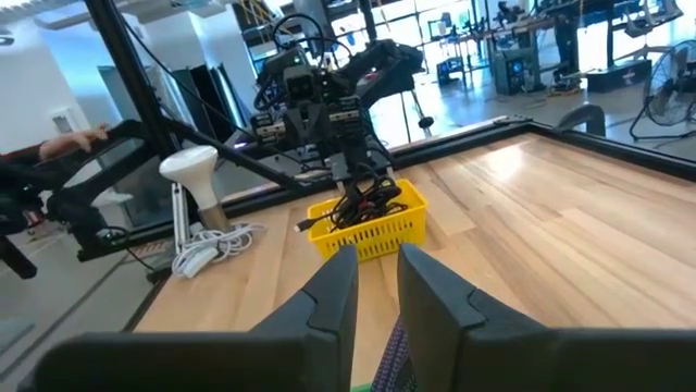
[request] How much approach distance remains between the fingertips and the yellow basket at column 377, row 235 in cm? Tell me briefly.
[reply] About 29.7 cm, forward only.
